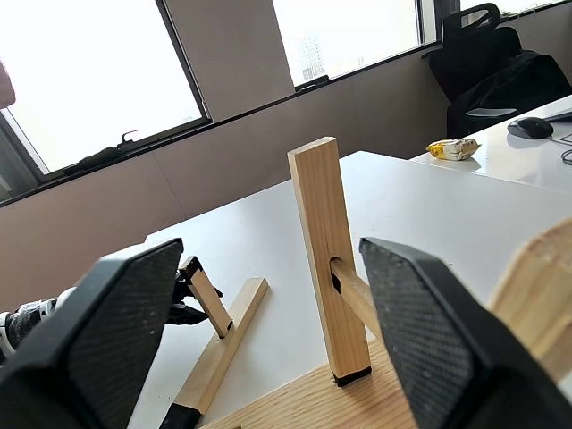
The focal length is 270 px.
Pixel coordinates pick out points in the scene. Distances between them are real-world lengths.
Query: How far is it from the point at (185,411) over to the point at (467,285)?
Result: 35.9 cm.
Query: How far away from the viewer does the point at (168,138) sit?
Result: 144.0 cm.
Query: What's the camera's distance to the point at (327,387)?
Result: 26.0 cm.
